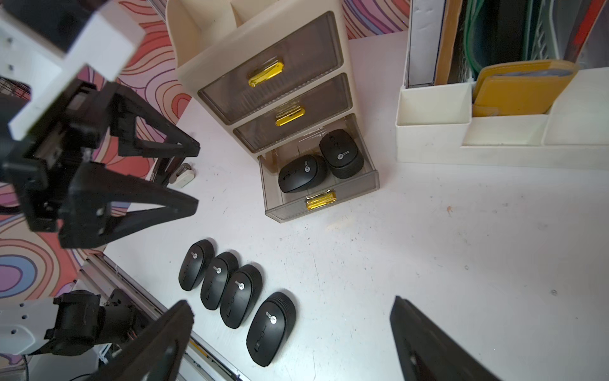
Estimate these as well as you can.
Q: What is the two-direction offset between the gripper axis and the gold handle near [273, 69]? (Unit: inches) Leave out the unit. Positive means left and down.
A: [1.2, -3.7]
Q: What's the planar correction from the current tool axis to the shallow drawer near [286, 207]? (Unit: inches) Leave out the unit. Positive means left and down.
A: [0.7, 3.7]
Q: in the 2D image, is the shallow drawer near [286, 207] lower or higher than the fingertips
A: higher
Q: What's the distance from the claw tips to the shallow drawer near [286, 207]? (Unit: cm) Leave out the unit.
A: 26.4
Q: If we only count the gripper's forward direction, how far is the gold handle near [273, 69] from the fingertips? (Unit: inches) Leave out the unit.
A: 10.3
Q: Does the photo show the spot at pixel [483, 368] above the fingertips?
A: no
